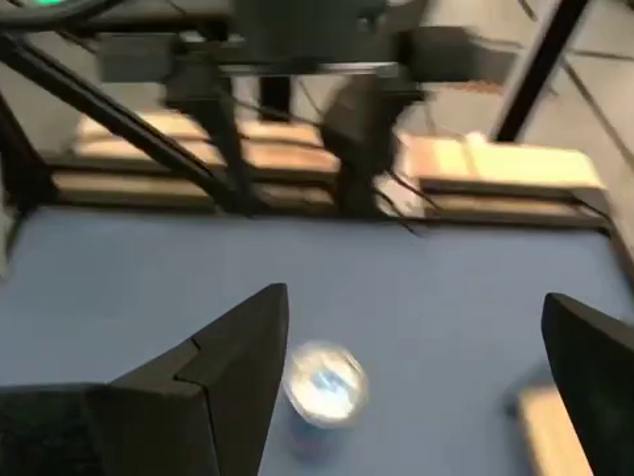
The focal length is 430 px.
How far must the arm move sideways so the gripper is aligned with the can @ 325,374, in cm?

4.8 centimetres left

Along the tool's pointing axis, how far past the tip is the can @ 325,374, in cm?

15.4 centimetres

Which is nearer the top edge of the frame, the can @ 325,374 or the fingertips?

the fingertips

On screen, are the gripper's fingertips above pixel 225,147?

no

